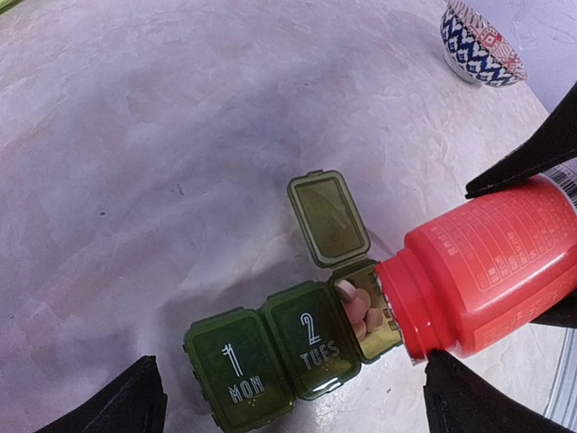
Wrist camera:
Compare the depth of the surface at column 222, row 73 and the surface at column 447, row 58. Which is farther?
=> surface at column 447, row 58
what's the gap in depth from the surface at column 166, row 237 to the surface at column 498, row 153
[mm]
=> 127
The surface at column 277, row 294 is how far from the camera, in mm?
=> 113
How far away does the surface at column 288, row 251 sit from the point where this was shot, in mm?
=> 145
Find the distance between the surface at column 166, row 237 and the surface at column 447, row 58. [mm]
=> 322
depth of the surface at column 544, row 151
[mm]
=> 78
Please determine how far apart the surface at column 277, row 294 and the surface at column 498, row 153 are. [mm]
=> 264
